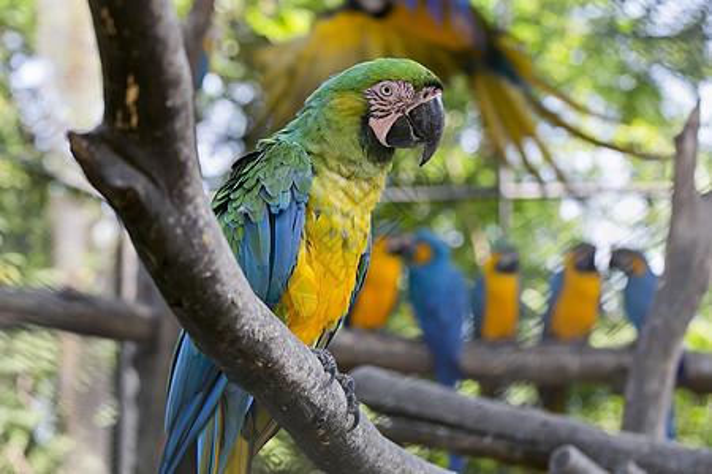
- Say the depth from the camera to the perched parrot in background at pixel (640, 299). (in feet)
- 12.2 ft
